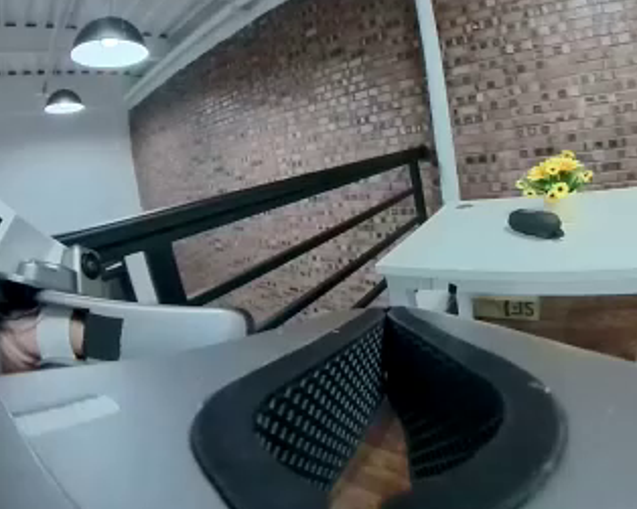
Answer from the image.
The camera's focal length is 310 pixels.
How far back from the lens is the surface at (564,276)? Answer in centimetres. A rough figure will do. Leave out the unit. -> 46
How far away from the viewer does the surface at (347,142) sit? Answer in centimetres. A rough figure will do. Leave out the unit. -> 207
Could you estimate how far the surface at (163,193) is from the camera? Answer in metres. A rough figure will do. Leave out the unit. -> 4.50
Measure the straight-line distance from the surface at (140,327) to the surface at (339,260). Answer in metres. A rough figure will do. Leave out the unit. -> 2.42
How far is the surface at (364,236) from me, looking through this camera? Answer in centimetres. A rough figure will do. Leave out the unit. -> 229
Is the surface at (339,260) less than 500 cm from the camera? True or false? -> true
